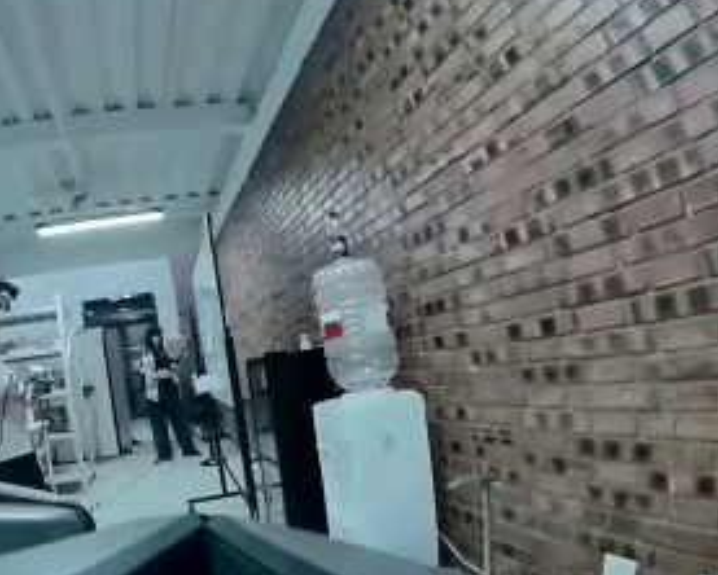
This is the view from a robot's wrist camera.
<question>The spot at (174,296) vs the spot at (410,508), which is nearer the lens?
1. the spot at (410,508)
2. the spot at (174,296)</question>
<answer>1</answer>
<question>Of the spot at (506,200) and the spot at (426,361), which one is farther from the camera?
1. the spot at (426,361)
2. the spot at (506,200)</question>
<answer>1</answer>
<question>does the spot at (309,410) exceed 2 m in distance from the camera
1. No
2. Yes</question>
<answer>1</answer>
